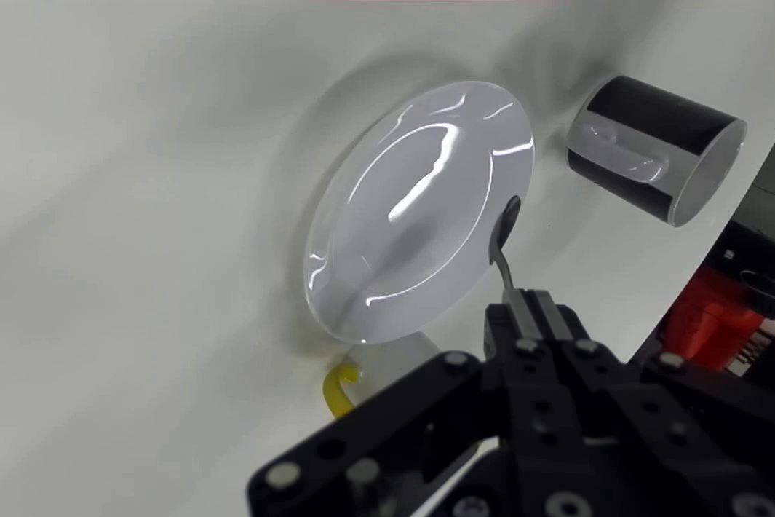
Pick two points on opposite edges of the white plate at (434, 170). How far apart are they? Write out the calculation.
True size ≈ 18.6 cm
Edge pixels: (348, 341), (482, 82)
Size in pixels = √((482 - 348)² + (341 - 82)²) = 292 px
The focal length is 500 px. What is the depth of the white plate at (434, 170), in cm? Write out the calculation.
Depth = focal length · true size / size in pixels = 500 · 18.6 / 292 = 31.8 cm
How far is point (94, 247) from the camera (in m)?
0.208
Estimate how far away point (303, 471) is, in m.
0.085
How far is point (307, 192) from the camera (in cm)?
26.4
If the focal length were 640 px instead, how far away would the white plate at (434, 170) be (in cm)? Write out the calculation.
Depth = focal length · true size / size in pixels = 640 · 18.6 / 292 = 40.8 cm
